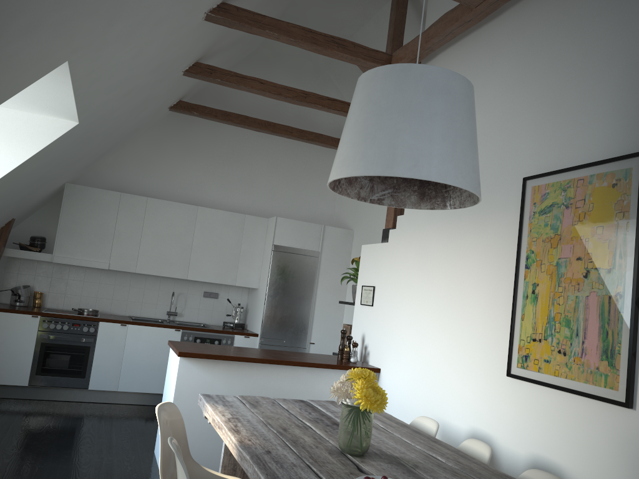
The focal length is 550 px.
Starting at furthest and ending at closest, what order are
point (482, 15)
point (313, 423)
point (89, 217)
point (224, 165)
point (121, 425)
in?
point (224, 165)
point (89, 217)
point (121, 425)
point (482, 15)
point (313, 423)

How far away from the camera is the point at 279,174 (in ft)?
25.1

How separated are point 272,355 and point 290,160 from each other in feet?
12.4

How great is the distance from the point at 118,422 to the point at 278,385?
200cm

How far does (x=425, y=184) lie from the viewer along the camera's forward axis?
9.26 feet

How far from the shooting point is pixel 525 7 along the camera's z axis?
3621mm

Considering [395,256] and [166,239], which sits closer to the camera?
[395,256]

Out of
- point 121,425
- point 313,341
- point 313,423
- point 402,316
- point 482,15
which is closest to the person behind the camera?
point 313,423

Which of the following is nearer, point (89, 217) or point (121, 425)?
point (121, 425)

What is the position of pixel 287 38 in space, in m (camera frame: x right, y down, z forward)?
(-0.26, -1.64, 4.51)

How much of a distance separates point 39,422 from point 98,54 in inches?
136

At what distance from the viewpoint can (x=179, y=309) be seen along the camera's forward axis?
23.2 feet

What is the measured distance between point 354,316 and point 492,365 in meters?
2.06

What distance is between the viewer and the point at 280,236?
6831 mm

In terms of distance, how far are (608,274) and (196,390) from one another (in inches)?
115

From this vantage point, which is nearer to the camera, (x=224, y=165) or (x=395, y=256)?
(x=395, y=256)

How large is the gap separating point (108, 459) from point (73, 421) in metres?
1.17

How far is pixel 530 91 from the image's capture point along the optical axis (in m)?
3.44

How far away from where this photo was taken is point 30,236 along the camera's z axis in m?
6.52

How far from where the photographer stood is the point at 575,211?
2917 mm

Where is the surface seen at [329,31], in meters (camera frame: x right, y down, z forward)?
(0.12, -2.62, 6.96)

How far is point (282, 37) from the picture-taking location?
4.51m

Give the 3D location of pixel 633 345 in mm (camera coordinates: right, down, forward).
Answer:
(1412, 478, 2487)
